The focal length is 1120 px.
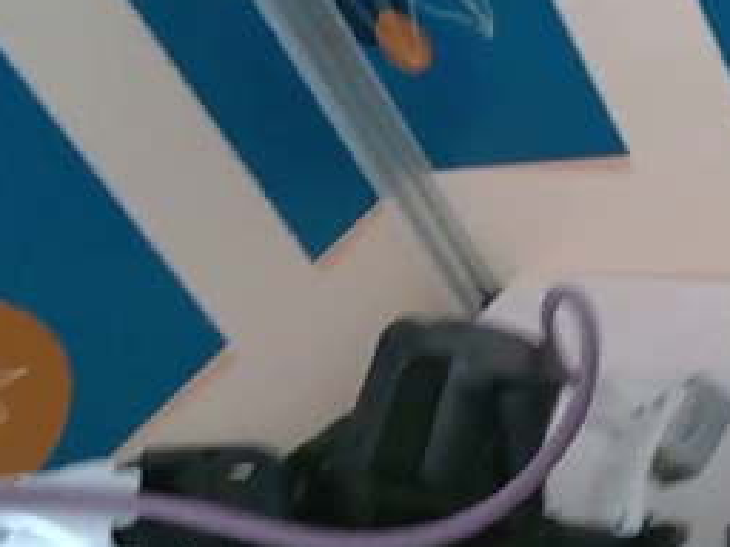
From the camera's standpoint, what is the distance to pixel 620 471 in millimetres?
468

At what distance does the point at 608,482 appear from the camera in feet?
1.54

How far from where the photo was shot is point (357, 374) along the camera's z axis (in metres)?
1.07

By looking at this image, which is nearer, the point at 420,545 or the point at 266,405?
the point at 420,545

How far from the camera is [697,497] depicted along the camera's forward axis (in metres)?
0.70

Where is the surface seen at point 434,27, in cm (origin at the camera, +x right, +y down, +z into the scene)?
(6.0, -20.4, 93.7)

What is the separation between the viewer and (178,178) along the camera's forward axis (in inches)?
38.02

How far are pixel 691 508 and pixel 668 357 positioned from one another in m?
0.17

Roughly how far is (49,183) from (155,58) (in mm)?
135

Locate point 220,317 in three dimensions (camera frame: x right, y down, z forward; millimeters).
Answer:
(-117, 38, 988)

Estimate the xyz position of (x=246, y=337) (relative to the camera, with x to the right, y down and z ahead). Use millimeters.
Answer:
(-98, 56, 1003)

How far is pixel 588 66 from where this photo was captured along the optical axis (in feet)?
2.76

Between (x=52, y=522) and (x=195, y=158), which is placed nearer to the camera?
(x=52, y=522)

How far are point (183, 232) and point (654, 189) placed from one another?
389mm

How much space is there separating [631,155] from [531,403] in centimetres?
51.5

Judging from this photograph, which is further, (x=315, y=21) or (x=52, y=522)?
(x=315, y=21)

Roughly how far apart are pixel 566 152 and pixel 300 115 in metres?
0.25

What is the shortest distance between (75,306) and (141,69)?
0.20m

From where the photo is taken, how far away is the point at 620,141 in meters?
0.87

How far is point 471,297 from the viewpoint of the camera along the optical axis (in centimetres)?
112.8

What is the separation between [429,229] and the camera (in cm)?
110.2
